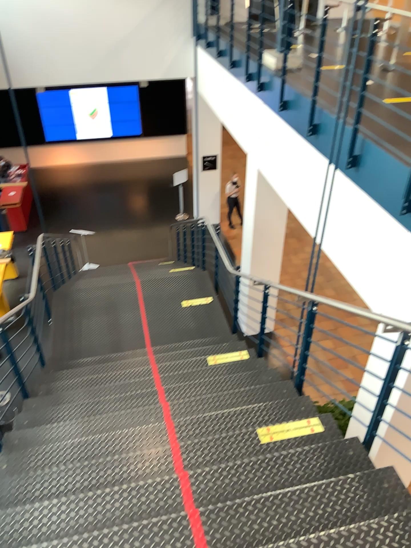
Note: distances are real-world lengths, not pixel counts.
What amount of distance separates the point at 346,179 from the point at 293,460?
2651mm

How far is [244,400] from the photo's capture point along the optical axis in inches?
133

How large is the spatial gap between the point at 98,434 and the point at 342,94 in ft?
8.58

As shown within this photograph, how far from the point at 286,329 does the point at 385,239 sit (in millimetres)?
1141

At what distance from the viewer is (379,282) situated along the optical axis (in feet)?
12.9

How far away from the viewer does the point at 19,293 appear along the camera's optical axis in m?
3.84

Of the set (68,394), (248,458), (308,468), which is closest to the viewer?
(308,468)

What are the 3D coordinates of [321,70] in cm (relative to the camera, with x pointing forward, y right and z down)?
(440, 113, -192)

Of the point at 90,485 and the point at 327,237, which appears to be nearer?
the point at 90,485

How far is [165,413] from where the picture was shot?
2492 mm

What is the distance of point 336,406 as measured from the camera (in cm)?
287

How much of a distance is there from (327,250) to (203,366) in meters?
1.80

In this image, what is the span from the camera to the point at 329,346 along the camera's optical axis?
2.98 metres

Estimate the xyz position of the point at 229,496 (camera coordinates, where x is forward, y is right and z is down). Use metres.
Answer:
(2.19, 0.12, 1.10)

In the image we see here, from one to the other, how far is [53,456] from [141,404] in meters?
0.81

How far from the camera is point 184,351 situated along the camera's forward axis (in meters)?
4.88

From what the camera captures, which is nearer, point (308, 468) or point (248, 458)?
point (308, 468)

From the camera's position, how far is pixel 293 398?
3301 mm

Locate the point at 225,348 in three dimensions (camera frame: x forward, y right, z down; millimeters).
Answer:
(4773, 212, 851)

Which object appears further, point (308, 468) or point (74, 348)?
point (74, 348)

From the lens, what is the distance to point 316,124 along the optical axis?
4664 mm

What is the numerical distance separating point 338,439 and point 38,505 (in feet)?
5.49

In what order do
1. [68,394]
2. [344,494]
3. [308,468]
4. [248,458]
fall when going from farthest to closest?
[68,394]
[248,458]
[308,468]
[344,494]
